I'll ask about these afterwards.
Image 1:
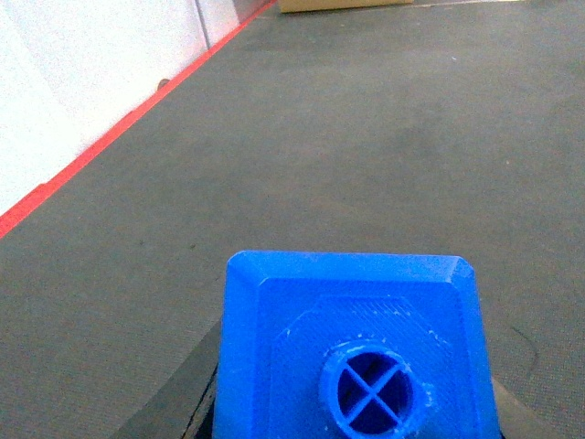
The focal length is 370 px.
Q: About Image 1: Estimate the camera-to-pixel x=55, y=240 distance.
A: 48.2 centimetres.
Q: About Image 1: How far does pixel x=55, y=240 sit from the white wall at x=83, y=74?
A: 36.8 centimetres.
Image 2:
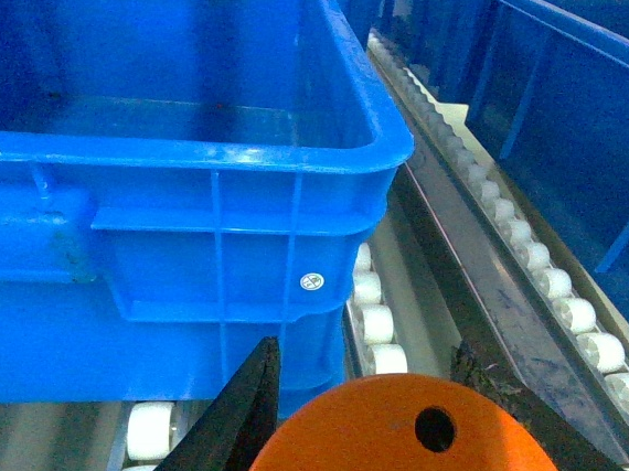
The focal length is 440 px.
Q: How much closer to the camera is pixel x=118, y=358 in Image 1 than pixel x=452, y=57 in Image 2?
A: 28.0 centimetres.
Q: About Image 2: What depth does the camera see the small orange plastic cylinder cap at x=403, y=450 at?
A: 6.0 centimetres.
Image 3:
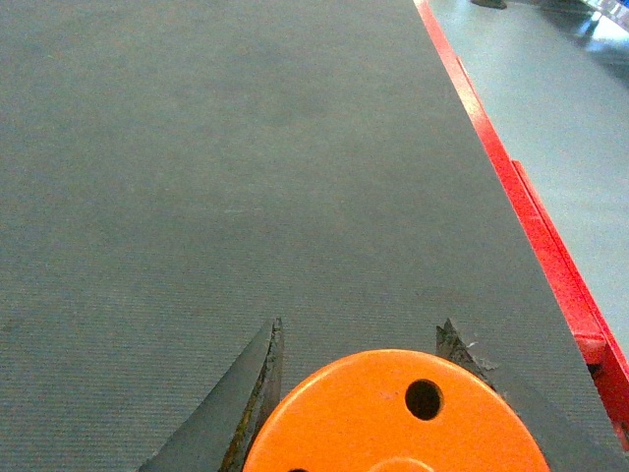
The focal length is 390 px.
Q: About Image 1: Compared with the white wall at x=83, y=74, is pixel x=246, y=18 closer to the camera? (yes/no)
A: No.
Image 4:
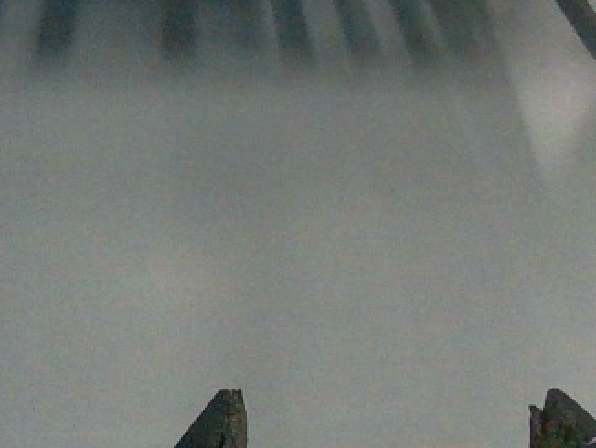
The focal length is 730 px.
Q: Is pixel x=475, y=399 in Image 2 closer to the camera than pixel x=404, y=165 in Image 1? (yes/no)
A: Yes.
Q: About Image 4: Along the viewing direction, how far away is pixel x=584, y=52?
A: 118.2 centimetres.
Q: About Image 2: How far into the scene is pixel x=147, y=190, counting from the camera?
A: 14.3 centimetres.
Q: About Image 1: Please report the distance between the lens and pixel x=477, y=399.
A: 6.2 centimetres.
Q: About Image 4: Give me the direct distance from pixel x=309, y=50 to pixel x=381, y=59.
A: 10.7 centimetres.
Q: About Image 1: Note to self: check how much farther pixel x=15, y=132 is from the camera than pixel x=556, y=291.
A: 24.3 centimetres.
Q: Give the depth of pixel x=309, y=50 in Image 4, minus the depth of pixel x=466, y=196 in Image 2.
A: 59.5 centimetres.
